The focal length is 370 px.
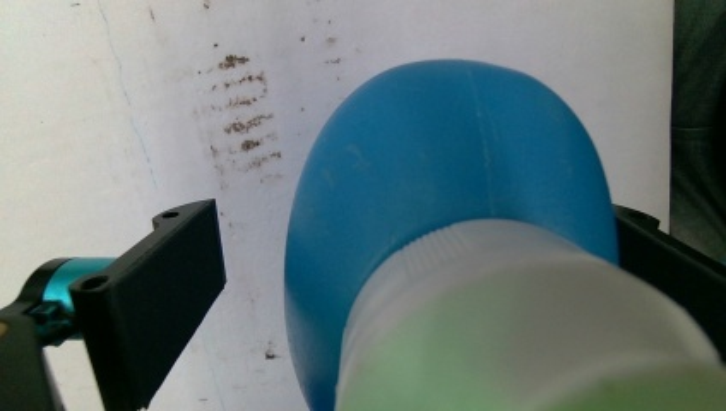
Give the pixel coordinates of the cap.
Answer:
(514, 326)

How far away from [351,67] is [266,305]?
150 mm

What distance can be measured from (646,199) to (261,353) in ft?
0.838

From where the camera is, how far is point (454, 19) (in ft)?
0.647

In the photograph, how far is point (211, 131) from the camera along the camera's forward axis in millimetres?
208

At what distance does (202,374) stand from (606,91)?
0.982ft

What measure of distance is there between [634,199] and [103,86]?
31.1cm

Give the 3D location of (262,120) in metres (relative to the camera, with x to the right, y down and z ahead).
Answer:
(-0.056, -0.047, 0.207)

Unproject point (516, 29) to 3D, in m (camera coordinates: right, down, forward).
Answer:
(0.082, -0.095, 0.199)

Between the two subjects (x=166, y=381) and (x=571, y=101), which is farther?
(x=166, y=381)

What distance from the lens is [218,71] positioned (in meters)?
0.201

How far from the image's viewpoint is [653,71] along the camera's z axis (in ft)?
0.670

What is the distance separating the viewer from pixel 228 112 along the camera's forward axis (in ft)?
0.675

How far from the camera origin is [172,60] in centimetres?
20.0

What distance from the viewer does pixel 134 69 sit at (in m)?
0.200

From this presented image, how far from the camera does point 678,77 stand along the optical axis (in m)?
0.320

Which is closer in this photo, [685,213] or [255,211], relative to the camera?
[255,211]
